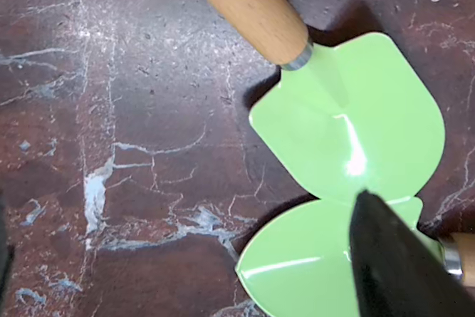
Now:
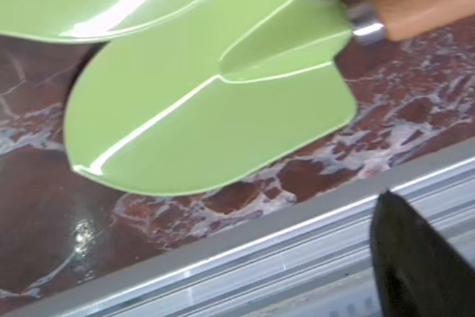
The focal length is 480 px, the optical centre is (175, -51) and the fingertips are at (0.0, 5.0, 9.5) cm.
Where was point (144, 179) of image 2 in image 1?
[266, 297]
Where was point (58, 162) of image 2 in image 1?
[219, 257]
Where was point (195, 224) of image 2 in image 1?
out of view
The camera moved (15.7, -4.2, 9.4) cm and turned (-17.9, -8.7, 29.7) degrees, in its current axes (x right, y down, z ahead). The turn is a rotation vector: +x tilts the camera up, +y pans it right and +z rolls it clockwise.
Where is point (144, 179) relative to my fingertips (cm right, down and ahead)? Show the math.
In image 1: (266, 297)
Lens distortion: small
With the camera's turn undone = (266, 297) rotated by (17.9, 8.7, -29.7) degrees = (438, 28)
Disparity in x = 438 - 144 = 294 px
Pixels from centre = 438 - 175 = 263 px
Depth = (focal length * move right - pixels from centre * move ahead) / disparity = (480 * 15.7 - 263 * 9.4) / 294 = (7536 - 2472.2) / 294 = 5063.8 / 294 = 17.2 cm
Right of the camera ≈ -1.1 cm
Down from the camera ≈ 7.7 cm
Offset = (right, down, depth) - fingertips = (-1.1, 7.7, 17.2) - (0.0, 5.0, 9.5) = (-1.1, 2.7, 7.7) cm
Between the fingers? no
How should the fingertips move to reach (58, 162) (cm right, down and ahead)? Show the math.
In image 1: (219, 257)
Lens distortion: small
With the camera's turn undone = (219, 257) rotated by (17.9, 8.7, -29.7) degrees = (382, 18)
Disparity in x = 382 - 58 = 324 px
Pixels from centre = 382 - 175 = 207 px
Depth = (focal length * move right - pixels from centre * move ahead) / disparity = (480 * 15.7 - 207 * 9.4) / 324 = (7536 - 1945.8) / 324 = 5590.2 / 324 = 17.3 cm
Right of the camera ≈ -4.2 cm
Down from the camera ≈ 7.2 cm
Offset = (right, down, depth) - fingertips = (-4.2, 7.2, 17.3) - (0.0, 5.0, 9.5) = (-4.2, 2.2, 7.8) cm
Between the fingers? no
